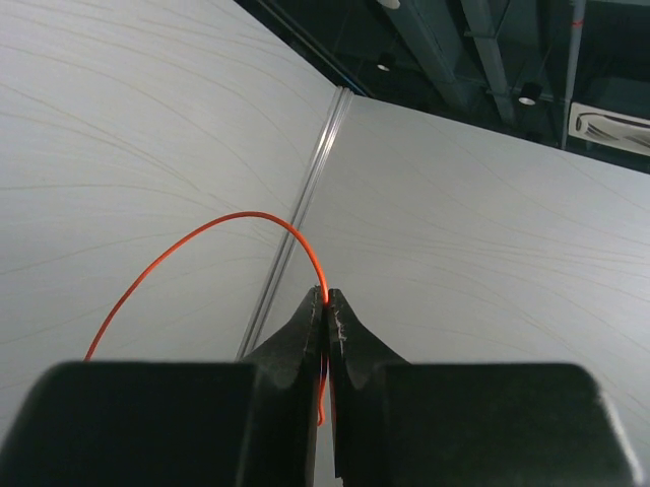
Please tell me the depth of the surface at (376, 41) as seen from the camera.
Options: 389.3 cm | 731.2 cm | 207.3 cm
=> 389.3 cm
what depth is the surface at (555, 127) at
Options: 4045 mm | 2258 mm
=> 4045 mm
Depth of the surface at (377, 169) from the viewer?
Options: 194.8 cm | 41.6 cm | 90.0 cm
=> 90.0 cm
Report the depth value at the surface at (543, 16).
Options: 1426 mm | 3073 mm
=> 3073 mm
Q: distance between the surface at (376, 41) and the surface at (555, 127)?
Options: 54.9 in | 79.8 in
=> 79.8 in
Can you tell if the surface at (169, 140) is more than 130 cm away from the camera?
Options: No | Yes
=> No
